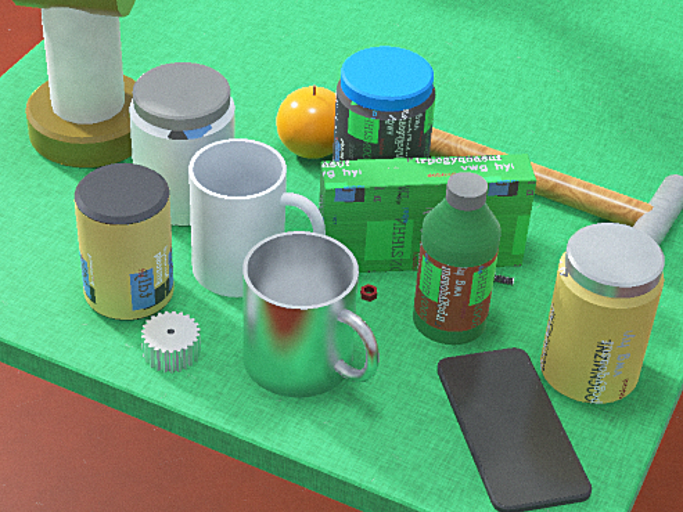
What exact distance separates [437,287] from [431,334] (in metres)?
0.051

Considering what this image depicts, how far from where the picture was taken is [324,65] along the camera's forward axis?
144.2cm

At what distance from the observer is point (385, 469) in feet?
3.470

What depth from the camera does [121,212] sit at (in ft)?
3.580

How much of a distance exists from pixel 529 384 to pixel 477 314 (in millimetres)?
69

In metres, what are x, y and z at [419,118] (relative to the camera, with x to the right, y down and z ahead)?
(0.063, -0.113, 1.191)

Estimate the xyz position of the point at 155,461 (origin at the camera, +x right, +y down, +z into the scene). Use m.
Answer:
(-0.262, 0.290, 2.026)

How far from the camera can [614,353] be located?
42.26 inches

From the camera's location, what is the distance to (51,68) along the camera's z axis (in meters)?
1.272

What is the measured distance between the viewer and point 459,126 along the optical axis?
1375 millimetres

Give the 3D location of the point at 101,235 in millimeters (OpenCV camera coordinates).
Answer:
(-183, -15, 1098)

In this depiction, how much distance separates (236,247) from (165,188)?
0.253 feet

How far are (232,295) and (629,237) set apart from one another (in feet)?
1.063

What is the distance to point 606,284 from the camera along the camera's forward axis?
103.4 cm

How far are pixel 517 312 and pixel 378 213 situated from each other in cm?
13.9

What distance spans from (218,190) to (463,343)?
9.40 inches

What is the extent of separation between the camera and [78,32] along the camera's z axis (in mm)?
1233

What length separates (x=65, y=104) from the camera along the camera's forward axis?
1.287 metres
